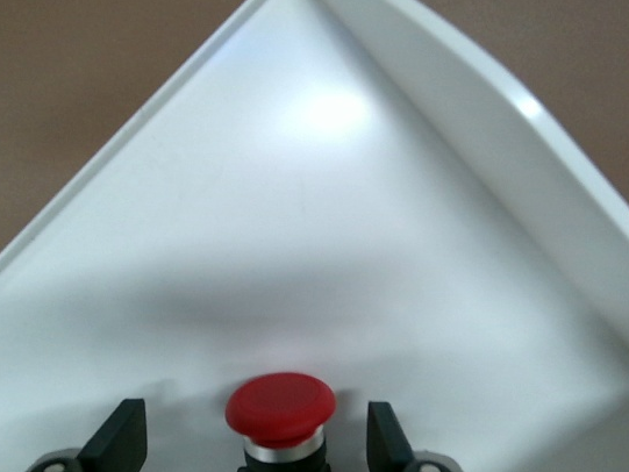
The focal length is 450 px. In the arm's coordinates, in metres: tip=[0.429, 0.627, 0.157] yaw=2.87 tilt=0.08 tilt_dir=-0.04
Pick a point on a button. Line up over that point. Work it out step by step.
Button: at (279, 414)
Where the gripper would land: (260, 419)
Gap right in the picture: about 0.008 m
Gap up in the picture: about 0.002 m
Picture right, in the arm's axes = (cos(yaw), sin(yaw)) = (cos(2.87), sin(2.87)) = (-0.963, 0.268)
Picture up, in the arm's axes = (-sin(yaw), cos(yaw)) = (-0.268, -0.963)
Move = gap right * picture right + gap up * picture up = 0.008 * (-0.963, 0.268) + 0.002 * (-0.268, -0.963) = (-0.008, 0.000) m
New position = tip + move = (0.429, 0.627) + (-0.008, 0.000) = (0.421, 0.627) m
Distance to move = sqrt((-0.008)^2 + 0.000^2) = 0.008 m
Already lined up (within 0.02 m)? 0.008 < 0.02, so yes
